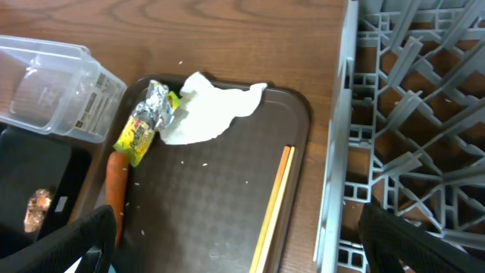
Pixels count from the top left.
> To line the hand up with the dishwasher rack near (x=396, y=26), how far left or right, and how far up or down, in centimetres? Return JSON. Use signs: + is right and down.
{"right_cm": 17.6, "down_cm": -6.8}
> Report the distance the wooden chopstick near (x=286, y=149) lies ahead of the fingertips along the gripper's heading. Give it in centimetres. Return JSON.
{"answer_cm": 20.2}
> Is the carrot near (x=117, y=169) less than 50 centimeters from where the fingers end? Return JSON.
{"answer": true}
